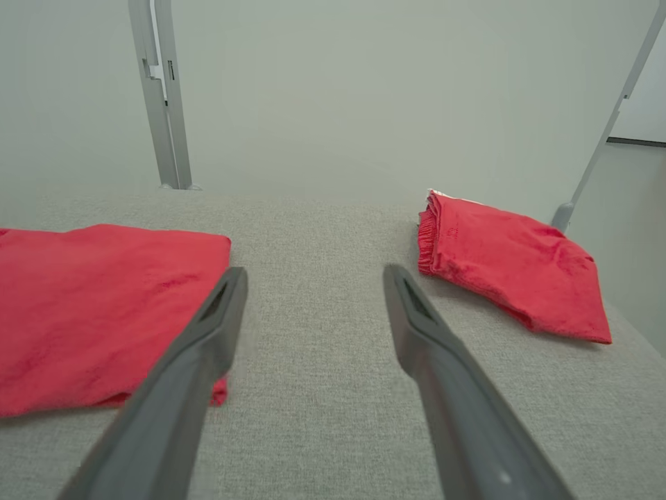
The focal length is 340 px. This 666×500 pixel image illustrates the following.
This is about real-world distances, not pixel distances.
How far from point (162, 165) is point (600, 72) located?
0.982 m

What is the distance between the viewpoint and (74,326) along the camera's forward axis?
0.197 meters

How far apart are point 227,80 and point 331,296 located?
0.592 meters

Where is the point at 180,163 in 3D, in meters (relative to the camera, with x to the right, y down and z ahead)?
(-0.353, -0.200, 0.764)

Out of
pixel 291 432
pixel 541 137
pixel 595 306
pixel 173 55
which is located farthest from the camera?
pixel 541 137

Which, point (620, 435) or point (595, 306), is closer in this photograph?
point (620, 435)

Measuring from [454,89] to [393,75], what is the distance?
5.45 inches

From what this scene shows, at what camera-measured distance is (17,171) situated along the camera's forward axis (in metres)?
0.729

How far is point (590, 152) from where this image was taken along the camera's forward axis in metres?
0.851

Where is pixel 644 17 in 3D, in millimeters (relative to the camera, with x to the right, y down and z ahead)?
(630, -472, 703)

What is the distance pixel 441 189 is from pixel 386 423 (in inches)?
29.15

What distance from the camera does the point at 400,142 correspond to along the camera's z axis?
0.793 metres

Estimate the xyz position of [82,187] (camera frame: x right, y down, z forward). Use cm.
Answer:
(-34.1, -8.6, 43.3)

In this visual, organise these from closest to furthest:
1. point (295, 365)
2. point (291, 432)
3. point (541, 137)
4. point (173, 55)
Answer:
1. point (291, 432)
2. point (295, 365)
3. point (173, 55)
4. point (541, 137)

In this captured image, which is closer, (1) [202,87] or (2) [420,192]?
(1) [202,87]

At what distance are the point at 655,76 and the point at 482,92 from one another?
282.5 cm

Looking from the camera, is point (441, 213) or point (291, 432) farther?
point (441, 213)

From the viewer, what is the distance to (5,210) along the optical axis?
355mm

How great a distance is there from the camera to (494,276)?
0.992 ft

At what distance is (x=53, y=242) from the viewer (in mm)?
253

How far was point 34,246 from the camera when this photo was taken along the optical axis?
240mm

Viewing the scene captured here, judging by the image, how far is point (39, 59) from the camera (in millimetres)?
616

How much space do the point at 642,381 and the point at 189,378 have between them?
336 mm
